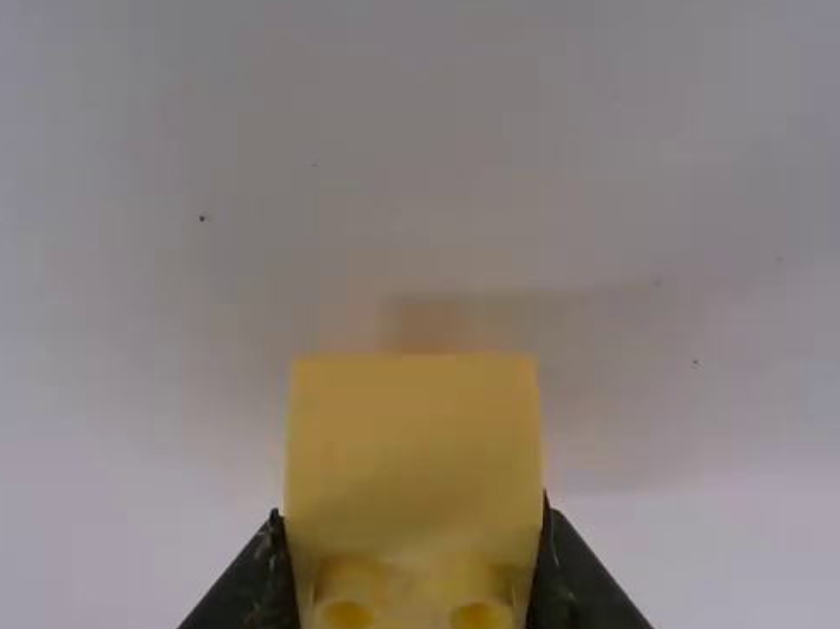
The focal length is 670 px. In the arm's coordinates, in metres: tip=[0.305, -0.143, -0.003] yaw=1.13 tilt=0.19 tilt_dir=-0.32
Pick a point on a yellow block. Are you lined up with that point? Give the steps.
Yellow block: at (414, 459)
Going straight down, the gripper lands at: (392, 554)
Error right in the image ≈ 0.003 m
Error up in the image ≈ 0.019 m
Image right, in the arm's axes = (cos(yaw), sin(yaw)) = (cos(1.13), sin(1.13)) = (0.427, 0.904)
Image up, in the arm's axes = (-sin(yaw), cos(yaw)) = (-0.904, 0.427)
Move = error right * image right + error up * image up = 0.003 * (0.427, 0.904) + 0.019 * (-0.904, 0.427) = (-0.016, 0.011) m
New position = tip + move = (0.305, -0.143) + (-0.016, 0.011) = (0.289, -0.132) m
Distance to move = sqrt((-0.016)^2 + 0.011^2) = 0.019 m
Lined up (within 0.02 m)? 0.019 < 0.02, so yes
